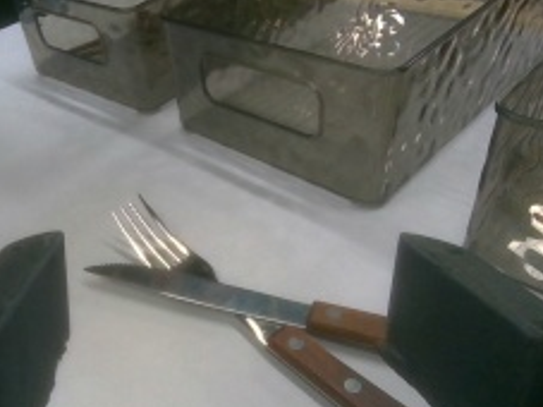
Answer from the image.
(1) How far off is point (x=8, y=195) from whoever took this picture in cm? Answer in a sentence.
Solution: I'd say 30.3 centimetres.
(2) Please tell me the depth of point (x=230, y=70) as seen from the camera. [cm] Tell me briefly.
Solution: Around 29.0 centimetres.
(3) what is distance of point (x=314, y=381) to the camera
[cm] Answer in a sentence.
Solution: It's about 19.6 centimetres away.
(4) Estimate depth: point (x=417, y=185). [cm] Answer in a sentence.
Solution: That's 29.7 centimetres.
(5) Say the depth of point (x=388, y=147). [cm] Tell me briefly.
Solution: Estimated at 26.0 centimetres.
